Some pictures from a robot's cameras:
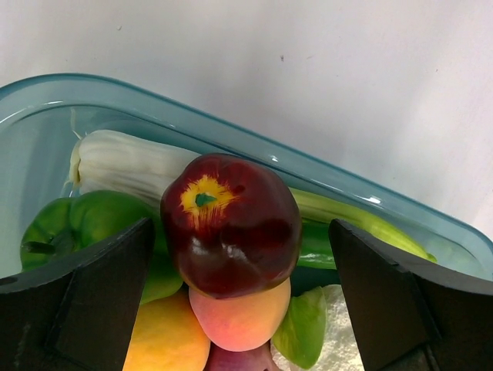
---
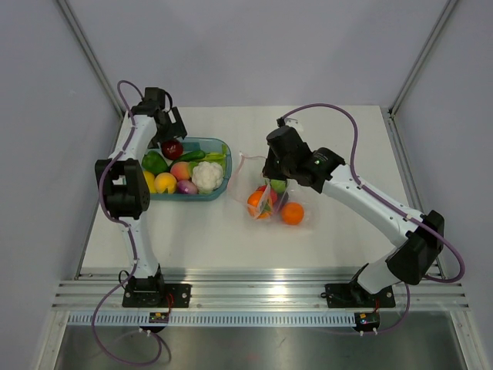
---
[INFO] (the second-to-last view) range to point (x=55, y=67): 8 in
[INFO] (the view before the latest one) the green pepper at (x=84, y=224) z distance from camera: 6 in
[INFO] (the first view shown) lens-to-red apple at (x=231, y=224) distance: 5 in
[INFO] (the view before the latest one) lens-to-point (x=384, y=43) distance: 9 in
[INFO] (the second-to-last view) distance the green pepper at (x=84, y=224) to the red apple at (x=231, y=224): 3 in
